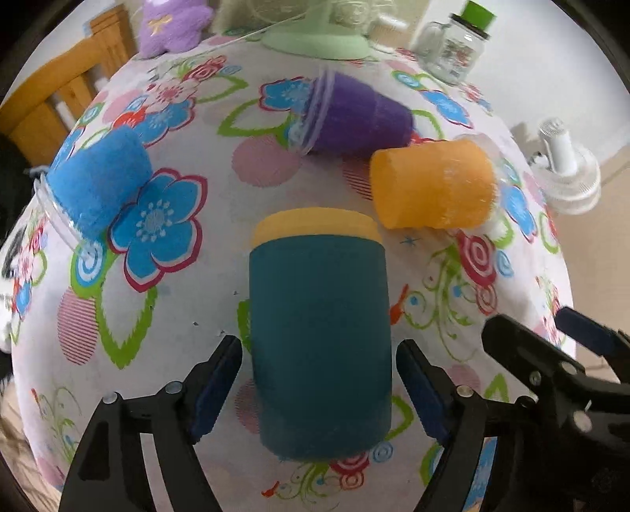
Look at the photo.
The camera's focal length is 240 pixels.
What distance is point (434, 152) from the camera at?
12.2 centimetres
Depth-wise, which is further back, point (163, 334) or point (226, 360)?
point (163, 334)
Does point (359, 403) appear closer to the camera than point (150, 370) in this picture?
yes
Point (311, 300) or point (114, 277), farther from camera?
point (114, 277)
